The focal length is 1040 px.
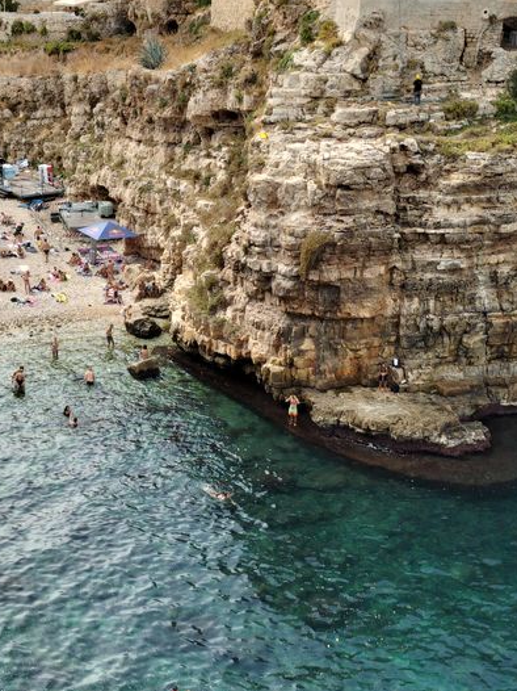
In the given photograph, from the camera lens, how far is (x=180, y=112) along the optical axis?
51.9 meters

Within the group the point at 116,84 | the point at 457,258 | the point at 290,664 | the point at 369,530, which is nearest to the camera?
the point at 290,664

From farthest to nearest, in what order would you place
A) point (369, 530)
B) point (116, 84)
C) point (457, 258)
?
point (116, 84) → point (457, 258) → point (369, 530)

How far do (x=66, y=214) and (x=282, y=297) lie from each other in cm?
2260

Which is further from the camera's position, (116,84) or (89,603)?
(116,84)

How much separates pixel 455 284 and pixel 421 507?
8879 millimetres

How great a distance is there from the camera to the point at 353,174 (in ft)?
116

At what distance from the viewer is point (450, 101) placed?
131 feet

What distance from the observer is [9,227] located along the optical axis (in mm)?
54962

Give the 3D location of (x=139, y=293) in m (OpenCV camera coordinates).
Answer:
(-5.34, -2.34, 46.53)

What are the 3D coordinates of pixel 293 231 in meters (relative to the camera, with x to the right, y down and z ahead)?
(1.19, -3.91, 35.65)

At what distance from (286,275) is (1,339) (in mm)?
13563

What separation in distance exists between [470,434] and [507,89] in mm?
14587

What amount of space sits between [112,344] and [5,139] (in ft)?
100

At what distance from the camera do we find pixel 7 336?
4290cm

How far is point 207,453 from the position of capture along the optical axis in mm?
34504

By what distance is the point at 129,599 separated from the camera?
27.7m

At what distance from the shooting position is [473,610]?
27861 mm

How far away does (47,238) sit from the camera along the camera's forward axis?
5422 cm

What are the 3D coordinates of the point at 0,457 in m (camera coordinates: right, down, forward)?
(-8.36, 3.61, 33.72)

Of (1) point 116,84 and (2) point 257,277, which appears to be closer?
(2) point 257,277

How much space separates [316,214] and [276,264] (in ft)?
7.64

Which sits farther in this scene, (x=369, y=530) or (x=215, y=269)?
(x=215, y=269)
